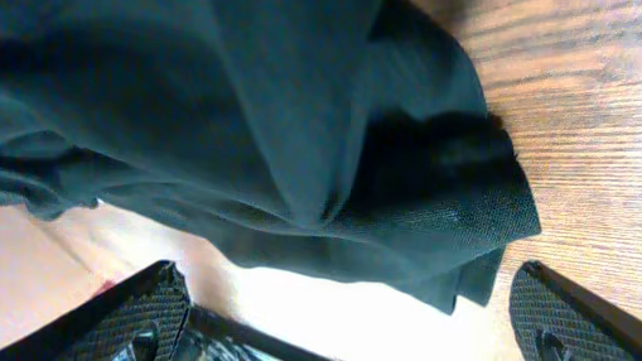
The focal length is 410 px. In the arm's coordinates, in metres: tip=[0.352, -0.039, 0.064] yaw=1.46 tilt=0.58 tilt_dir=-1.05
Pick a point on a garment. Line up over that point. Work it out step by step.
Garment: pixel (343, 153)
Spot straight below the gripper: (439, 118)
Gap right in the picture ~ -0.023 m
Gap up in the picture ~ -0.008 m
Picture right, in the arm's axes = (cos(yaw), sin(yaw)) = (cos(1.46), sin(1.46)) = (0.111, 0.994)
Picture up, in the arm's axes = (-sin(yaw), cos(yaw)) = (-0.994, 0.111)
Move = gap right * picture right + gap up * picture up = -0.023 * (0.111, 0.994) + (-0.008) * (-0.994, 0.111) = (0.005, -0.024) m
Target = tip + move = (0.352, -0.039) + (0.005, -0.024) = (0.357, -0.063) m
Distance to move = sqrt(0.005**2 + (-0.024)**2) = 0.025 m
Lined up before the move (within 0.02 m)? 0.025 >= 0.02, so no
